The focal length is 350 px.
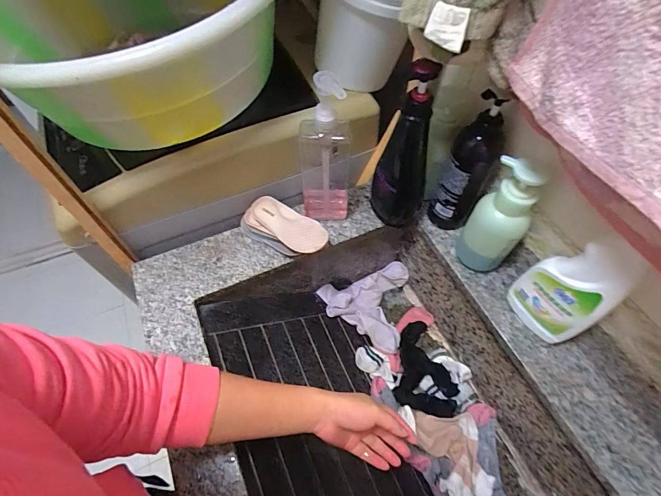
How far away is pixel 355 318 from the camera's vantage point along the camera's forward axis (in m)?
0.709

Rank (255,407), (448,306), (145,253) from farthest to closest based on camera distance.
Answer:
1. (448,306)
2. (145,253)
3. (255,407)

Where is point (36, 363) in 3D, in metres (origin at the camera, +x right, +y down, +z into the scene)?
(-0.200, 0.079, 0.241)

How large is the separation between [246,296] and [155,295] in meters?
0.139

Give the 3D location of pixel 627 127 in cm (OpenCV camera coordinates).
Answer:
(23.6, -9.6, 28.1)

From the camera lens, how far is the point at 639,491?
0.416 metres

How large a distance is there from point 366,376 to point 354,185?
0.360 m

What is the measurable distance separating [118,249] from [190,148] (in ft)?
0.642

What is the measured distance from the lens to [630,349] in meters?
0.440

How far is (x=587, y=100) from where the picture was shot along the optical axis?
305 millimetres

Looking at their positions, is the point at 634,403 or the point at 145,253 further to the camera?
the point at 145,253

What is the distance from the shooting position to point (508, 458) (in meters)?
0.604

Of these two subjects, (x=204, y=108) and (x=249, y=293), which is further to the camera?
(x=249, y=293)

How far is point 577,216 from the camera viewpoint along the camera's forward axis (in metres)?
0.439

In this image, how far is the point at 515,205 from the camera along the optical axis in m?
0.460

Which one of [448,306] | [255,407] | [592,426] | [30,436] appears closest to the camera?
[30,436]

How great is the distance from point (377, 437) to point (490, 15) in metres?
0.508

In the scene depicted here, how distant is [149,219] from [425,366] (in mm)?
546

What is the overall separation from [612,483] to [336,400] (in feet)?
1.145

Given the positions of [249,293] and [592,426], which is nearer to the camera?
[592,426]

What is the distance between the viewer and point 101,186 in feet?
1.635

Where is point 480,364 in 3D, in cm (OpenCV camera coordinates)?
(26.8, 20.9, 62.6)

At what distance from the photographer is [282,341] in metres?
0.602
